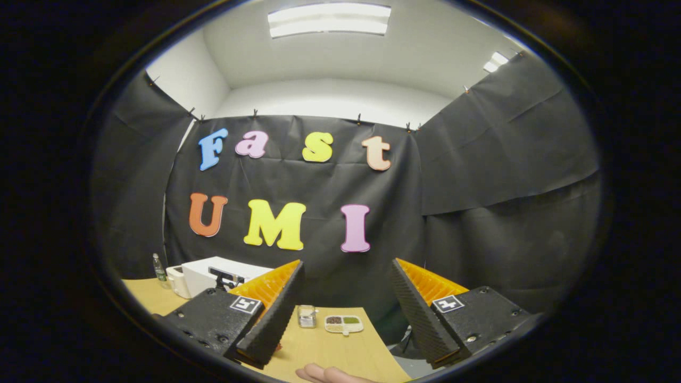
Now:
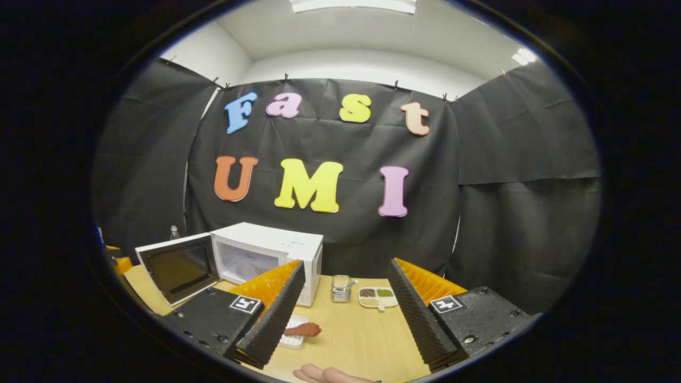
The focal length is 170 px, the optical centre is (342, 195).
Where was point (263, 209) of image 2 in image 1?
[234, 245]
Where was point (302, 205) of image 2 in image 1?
[269, 243]
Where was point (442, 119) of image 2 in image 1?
[405, 150]
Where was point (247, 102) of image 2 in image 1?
[218, 138]
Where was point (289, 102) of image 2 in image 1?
[256, 141]
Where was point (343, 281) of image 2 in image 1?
[309, 310]
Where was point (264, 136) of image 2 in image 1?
[233, 176]
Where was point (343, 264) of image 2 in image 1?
[309, 295]
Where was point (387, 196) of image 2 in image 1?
[348, 233]
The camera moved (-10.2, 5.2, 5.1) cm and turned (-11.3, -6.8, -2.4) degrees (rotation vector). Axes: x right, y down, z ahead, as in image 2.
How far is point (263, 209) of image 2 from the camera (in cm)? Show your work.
Same point in image 1: (234, 245)
Lens distortion: too large to triangulate
Estimated depth ≈ 91.7 cm
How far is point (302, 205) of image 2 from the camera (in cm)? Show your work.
Same point in image 1: (269, 243)
Lens distortion: too large to triangulate
Estimated depth ≈ 95.3 cm
